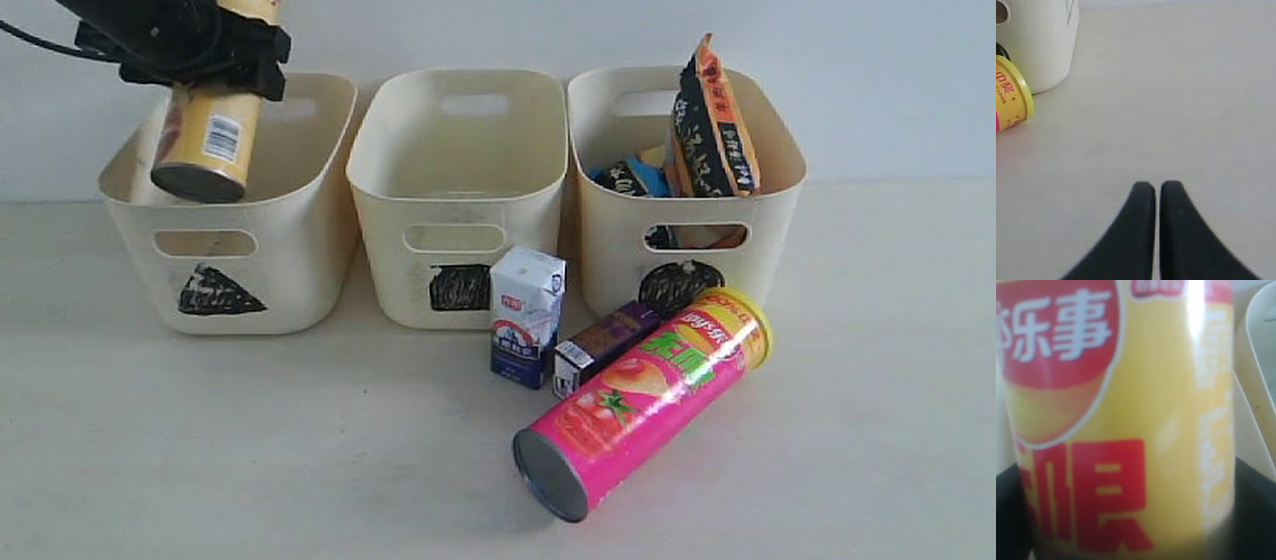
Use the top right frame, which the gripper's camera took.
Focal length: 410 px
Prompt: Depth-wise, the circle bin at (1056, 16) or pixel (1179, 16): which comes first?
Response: Between pixel (1179, 16) and the circle bin at (1056, 16), the nearer to the camera turns out to be the circle bin at (1056, 16).

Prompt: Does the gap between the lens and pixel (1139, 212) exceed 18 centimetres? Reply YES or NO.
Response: NO

